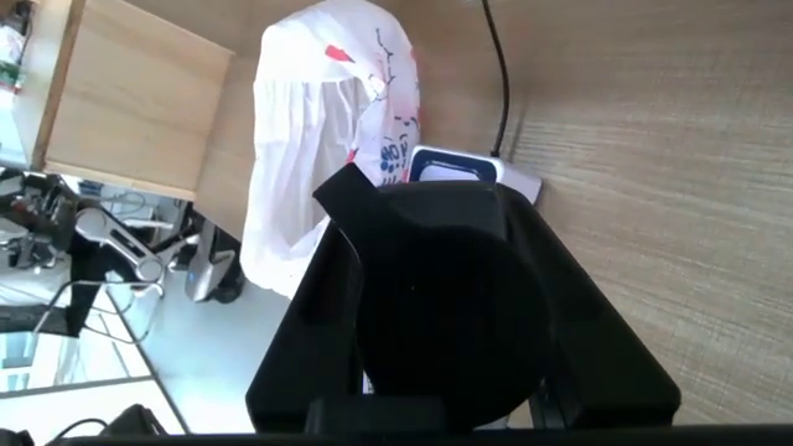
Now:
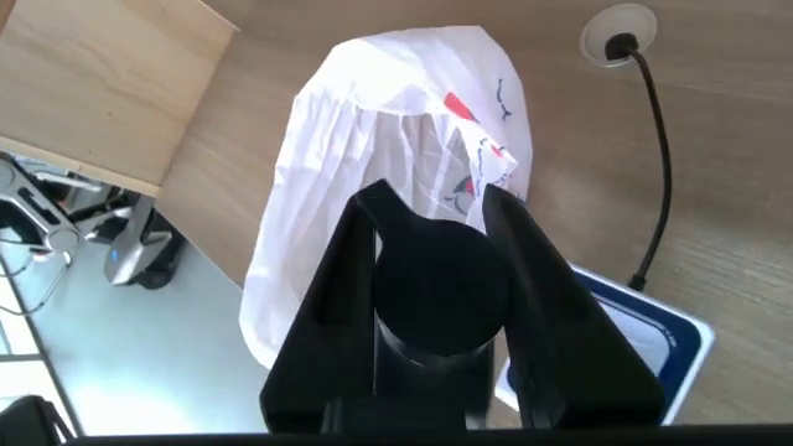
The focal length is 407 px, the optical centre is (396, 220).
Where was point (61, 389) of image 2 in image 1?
[171, 403]
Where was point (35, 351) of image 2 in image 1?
[147, 373]
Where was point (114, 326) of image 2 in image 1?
[203, 341]
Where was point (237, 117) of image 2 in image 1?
[240, 121]
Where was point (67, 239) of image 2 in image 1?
[153, 268]
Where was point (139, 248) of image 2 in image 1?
[209, 267]
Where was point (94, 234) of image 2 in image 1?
[175, 263]
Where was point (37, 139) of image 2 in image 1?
[100, 166]
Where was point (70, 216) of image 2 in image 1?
[152, 248]
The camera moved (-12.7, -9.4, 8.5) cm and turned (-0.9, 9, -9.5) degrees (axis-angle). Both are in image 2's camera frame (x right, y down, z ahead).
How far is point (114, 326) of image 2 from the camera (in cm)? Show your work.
In image 1: (203, 341)
Lens distortion: small
Without the rotation = (203, 341) rotated by (0.9, -9, 9.5) degrees = (100, 303)
Parallax in y = 303 - 326 = -23 px
Pixels from centre = 303 - 220 = 83 px
Depth = (focal length · move down - pixels from centre · move ahead) / parallax = (407 · (-9.4) - 83 · 8.5) / (-23) = (-3825.8 - 705.5) / (-23) = -4531.3 / (-23) = 197.0 cm
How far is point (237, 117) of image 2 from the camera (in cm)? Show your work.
In image 1: (240, 121)
Lens distortion: small
Without the rotation = (240, 121) rotated by (0.9, -9, 9.5) degrees = (182, 75)
Parallax in x = 182 - 237 = -55 px
Pixels from centre = 182 - 396 = -214 px
Depth = (focal length · move right - pixels from centre · move ahead) / parallax = (407 · (-12.7) - (-214) · 8.5) / (-55) = (-5168.9 - (-1819)) / (-55) = -3349.9 / (-55) = 60.9 cm
